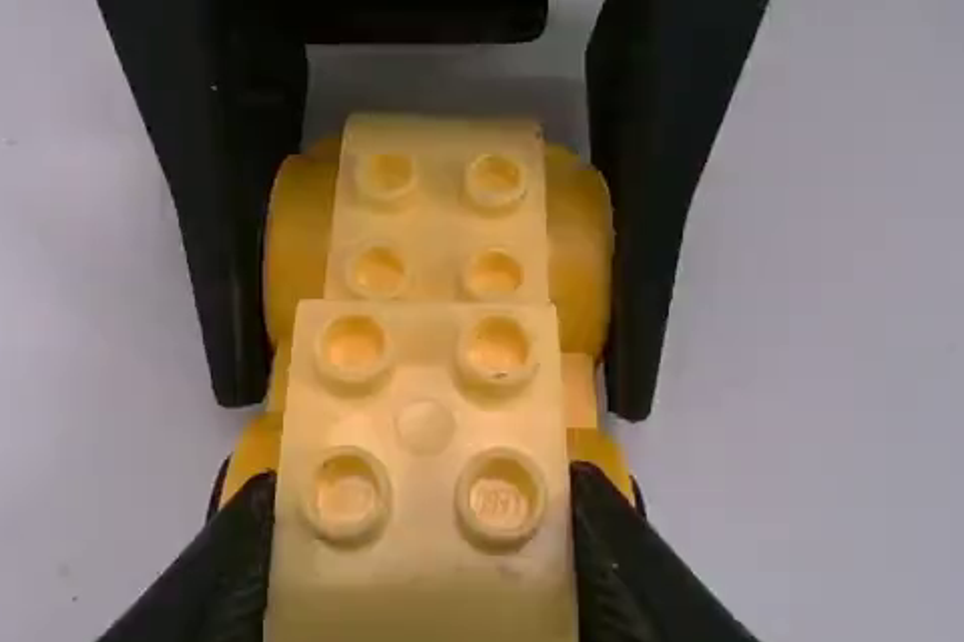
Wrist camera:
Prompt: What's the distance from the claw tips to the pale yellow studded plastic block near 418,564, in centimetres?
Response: 1.4

